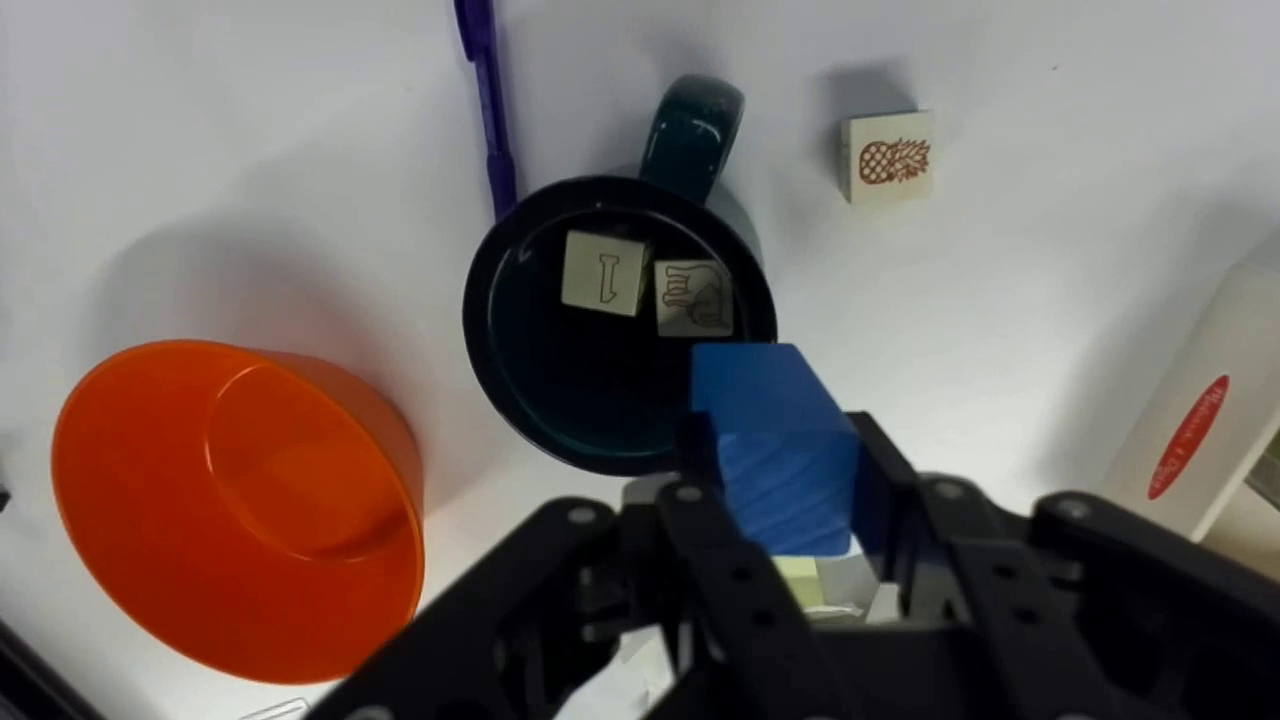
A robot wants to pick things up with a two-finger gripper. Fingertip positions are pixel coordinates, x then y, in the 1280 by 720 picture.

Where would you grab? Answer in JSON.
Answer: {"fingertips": [[817, 157], [954, 150]]}

